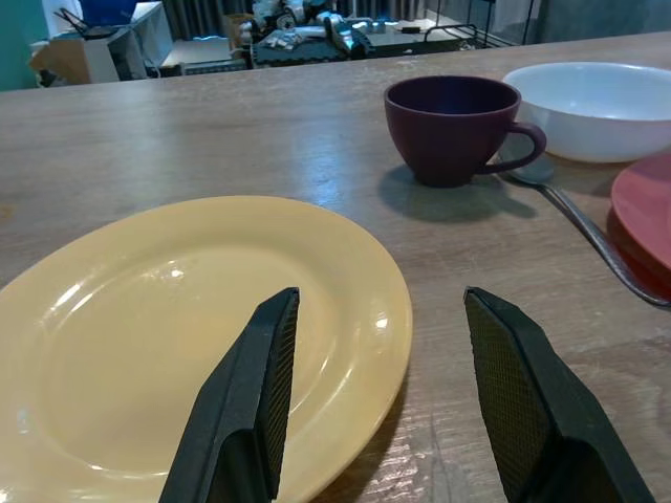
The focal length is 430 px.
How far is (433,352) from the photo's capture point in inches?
7.74

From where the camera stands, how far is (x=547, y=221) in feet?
0.910

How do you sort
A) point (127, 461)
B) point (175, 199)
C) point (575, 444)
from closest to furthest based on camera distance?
point (575, 444), point (127, 461), point (175, 199)

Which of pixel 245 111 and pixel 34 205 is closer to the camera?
pixel 34 205

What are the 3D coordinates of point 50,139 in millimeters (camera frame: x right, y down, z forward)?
(-297, -111, 439)

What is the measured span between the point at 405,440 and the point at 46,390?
0.495 ft

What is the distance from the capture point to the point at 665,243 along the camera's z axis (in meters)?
0.237

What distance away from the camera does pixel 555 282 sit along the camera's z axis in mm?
230

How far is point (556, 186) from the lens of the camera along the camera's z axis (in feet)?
1.022

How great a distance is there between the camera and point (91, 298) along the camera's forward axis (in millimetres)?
225

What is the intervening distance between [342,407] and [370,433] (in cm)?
1.5

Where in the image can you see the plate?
[179,325]

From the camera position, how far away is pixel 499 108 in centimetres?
31.3

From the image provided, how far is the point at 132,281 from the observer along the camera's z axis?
0.773ft

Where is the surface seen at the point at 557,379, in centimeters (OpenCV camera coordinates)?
(3.8, 2.3, 7.3)

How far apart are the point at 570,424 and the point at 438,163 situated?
0.811 feet

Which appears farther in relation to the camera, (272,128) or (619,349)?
(272,128)

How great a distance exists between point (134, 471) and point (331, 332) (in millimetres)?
91
